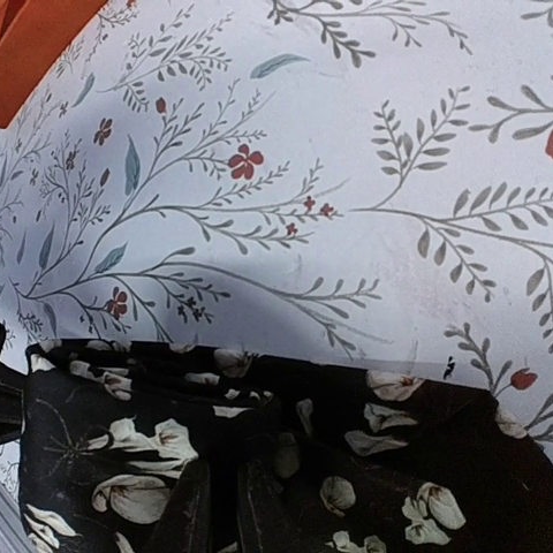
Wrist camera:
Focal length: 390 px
Operator: aim check on the floral cloth seen at x=307, y=457, tolerance 1 centimeter
Robot: no
Operator: Estimate how much forward motion is left before the fingertips draw even with the floral cloth seen at x=307, y=457.
Robot: 0.7 centimeters
